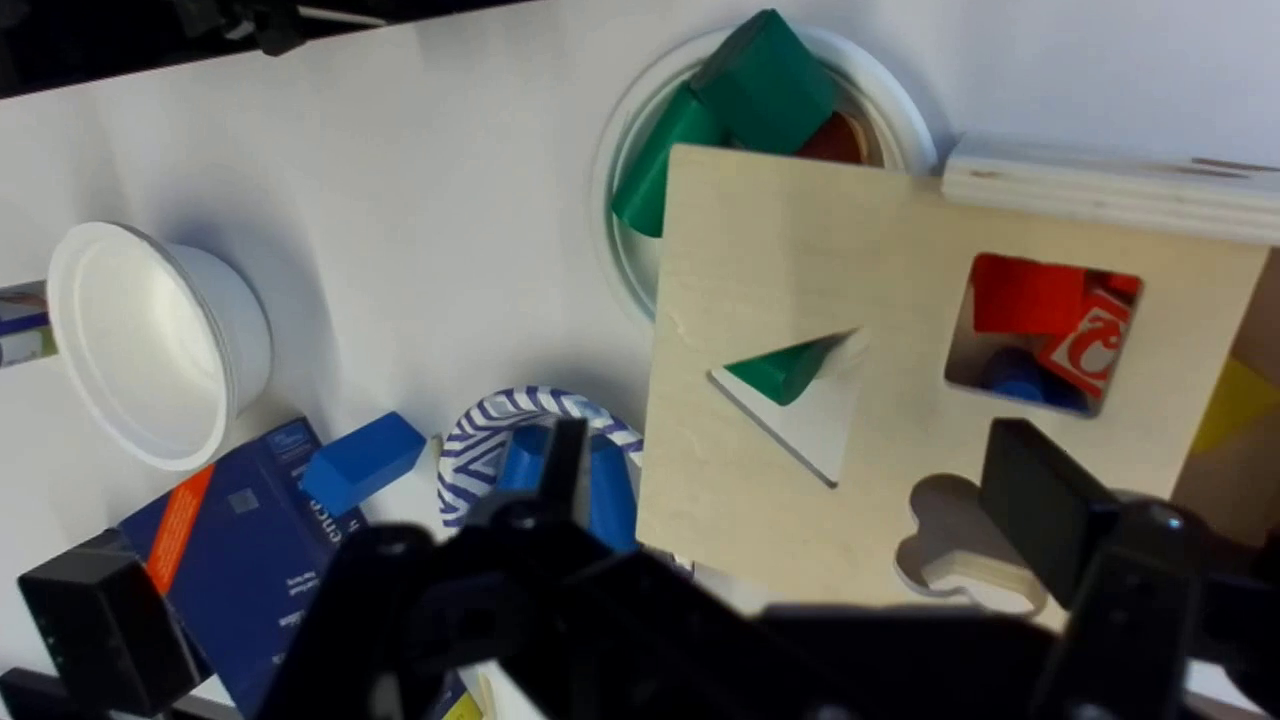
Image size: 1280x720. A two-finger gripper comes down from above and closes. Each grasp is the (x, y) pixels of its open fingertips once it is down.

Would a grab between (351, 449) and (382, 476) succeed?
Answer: No

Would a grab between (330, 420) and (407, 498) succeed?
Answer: Yes

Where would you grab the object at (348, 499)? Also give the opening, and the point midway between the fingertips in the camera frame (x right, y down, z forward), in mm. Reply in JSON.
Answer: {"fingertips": [[334, 432], [400, 492]], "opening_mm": 54, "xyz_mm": [-163, 58, 430]}

